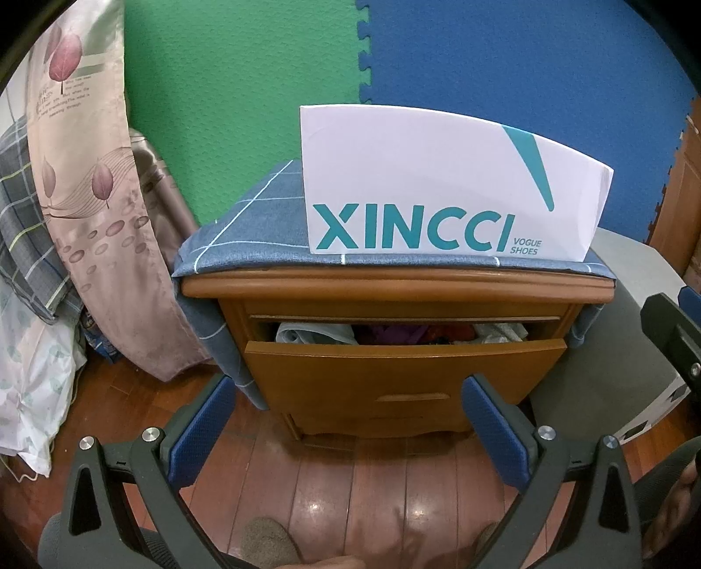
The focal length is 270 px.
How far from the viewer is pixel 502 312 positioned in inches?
9.81

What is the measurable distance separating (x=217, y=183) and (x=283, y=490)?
2.377 feet

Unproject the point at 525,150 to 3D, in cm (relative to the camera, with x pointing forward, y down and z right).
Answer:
(14.6, -10.9, 13.0)

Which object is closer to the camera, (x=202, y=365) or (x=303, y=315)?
(x=303, y=315)

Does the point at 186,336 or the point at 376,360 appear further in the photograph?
the point at 186,336

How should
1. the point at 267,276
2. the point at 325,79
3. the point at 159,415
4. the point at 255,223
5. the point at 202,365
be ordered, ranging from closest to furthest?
the point at 267,276, the point at 255,223, the point at 325,79, the point at 159,415, the point at 202,365

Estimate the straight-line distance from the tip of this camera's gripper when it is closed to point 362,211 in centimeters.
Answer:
11.3

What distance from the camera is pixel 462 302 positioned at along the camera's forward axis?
0.765 ft

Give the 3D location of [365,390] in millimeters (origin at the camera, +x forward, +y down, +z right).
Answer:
(309, 111, 20)

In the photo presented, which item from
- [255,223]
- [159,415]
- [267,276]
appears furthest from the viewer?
[159,415]

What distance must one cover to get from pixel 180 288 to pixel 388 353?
211 mm

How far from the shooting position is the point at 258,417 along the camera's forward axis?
22.80 inches

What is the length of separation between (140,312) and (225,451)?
379mm

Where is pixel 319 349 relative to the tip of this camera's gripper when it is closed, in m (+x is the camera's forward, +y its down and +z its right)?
(0.140, 0.018, -0.029)

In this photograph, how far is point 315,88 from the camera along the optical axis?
430 mm

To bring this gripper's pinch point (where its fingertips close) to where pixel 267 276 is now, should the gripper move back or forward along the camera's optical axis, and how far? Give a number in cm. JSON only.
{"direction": "forward", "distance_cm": 7.7}

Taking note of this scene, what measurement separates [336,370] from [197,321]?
0.159 m

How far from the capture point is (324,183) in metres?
0.174

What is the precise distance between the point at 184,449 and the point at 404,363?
23.2 cm

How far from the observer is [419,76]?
386 mm

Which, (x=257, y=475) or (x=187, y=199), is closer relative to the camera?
(x=257, y=475)

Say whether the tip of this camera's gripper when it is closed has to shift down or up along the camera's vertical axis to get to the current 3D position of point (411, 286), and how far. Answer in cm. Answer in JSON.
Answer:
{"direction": "up", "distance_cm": 4.3}

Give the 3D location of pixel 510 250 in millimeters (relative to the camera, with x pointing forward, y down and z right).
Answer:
(207, -42, 144)

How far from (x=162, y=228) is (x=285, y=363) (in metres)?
0.584

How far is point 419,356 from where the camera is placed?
259 millimetres

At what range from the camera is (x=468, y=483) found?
0.436 m

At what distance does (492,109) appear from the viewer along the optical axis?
0.400 meters
